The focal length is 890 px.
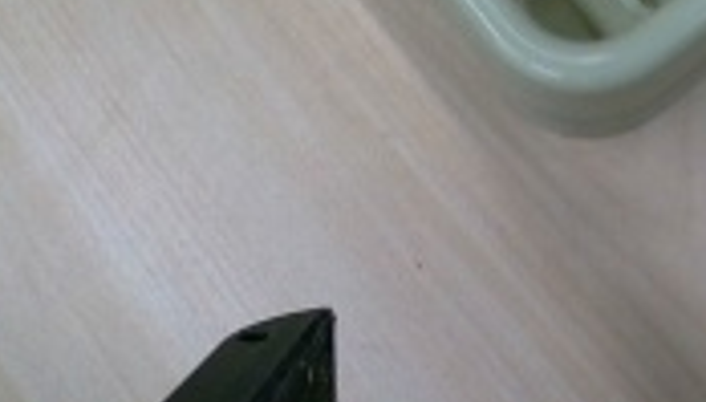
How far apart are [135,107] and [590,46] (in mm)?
96

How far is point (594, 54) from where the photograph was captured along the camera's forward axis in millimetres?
135

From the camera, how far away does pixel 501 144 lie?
0.556 ft

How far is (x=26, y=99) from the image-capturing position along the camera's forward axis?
0.650 feet

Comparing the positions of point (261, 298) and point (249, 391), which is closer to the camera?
point (249, 391)

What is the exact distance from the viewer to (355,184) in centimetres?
17.7

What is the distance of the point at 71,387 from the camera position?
0.191 metres

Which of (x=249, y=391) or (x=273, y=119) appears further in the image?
(x=273, y=119)

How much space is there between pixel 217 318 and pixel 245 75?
4.8 centimetres

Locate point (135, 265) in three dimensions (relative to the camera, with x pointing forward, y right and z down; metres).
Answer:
(0.189, -0.042, 0.014)

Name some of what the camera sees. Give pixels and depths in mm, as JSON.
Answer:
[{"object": "dish", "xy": [634, 58], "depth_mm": 133}]

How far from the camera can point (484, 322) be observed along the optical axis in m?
0.168

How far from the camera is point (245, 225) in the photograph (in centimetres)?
18.3

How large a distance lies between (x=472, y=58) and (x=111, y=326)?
9.0 centimetres

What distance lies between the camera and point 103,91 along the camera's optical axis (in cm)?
19.4

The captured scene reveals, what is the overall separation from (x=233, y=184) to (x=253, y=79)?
0.021 meters

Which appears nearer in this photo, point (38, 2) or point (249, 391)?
point (249, 391)

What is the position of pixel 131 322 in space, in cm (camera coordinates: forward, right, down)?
(18.8, -4.3, 2.5)
